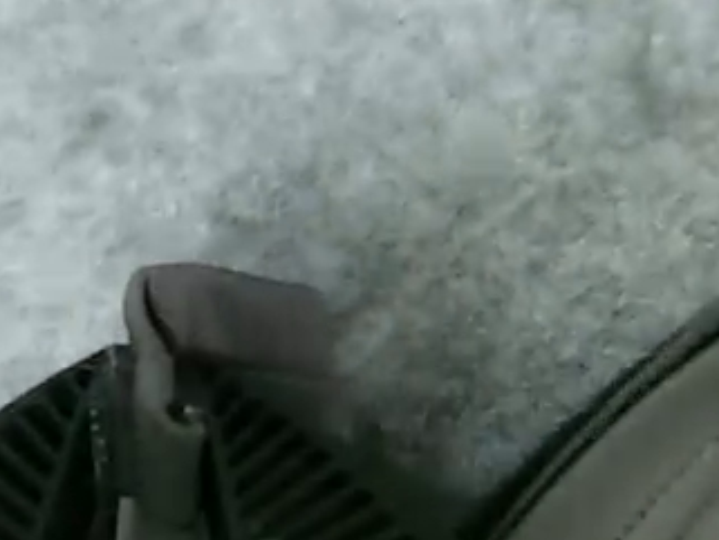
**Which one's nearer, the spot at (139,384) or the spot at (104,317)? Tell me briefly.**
I'd say the spot at (139,384).

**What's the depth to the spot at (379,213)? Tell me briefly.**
I'd say 148 mm.

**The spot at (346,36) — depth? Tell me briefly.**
The camera is 135 mm from the spot at (346,36).

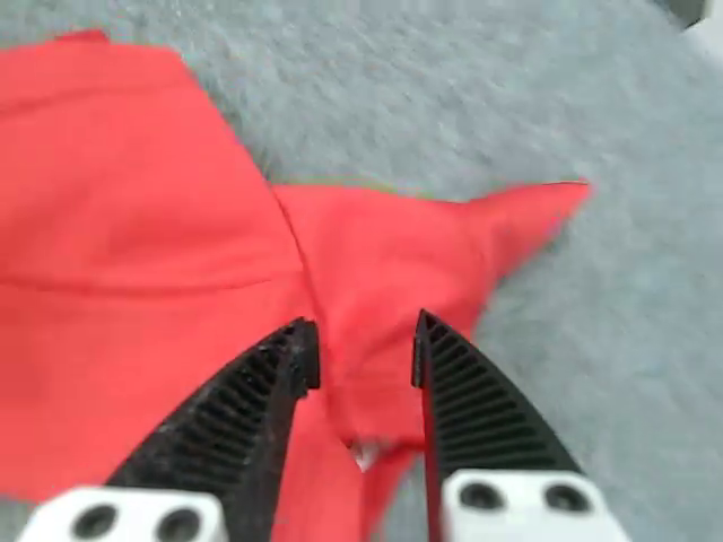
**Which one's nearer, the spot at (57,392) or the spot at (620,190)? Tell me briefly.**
I'd say the spot at (57,392).

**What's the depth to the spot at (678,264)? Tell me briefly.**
I'd say 269 mm.

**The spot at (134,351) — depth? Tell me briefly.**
The camera is 188 mm from the spot at (134,351).

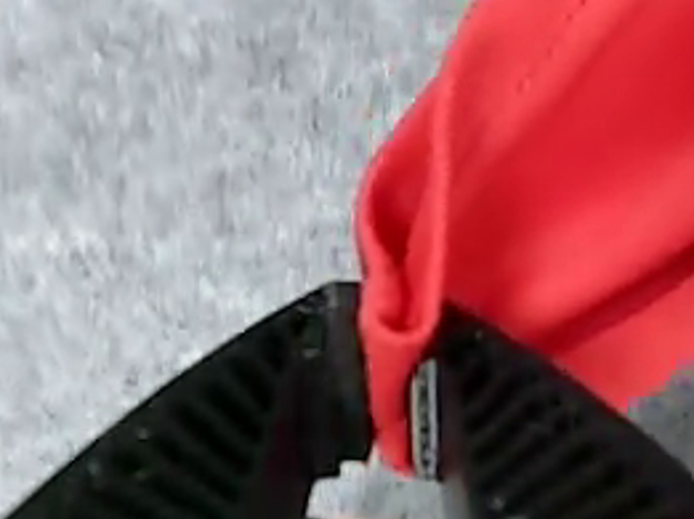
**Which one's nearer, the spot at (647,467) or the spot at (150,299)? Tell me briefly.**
I'd say the spot at (647,467).

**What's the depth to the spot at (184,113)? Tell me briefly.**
I'd say 225 mm.

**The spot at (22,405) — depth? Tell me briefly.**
The camera is 263 mm from the spot at (22,405).

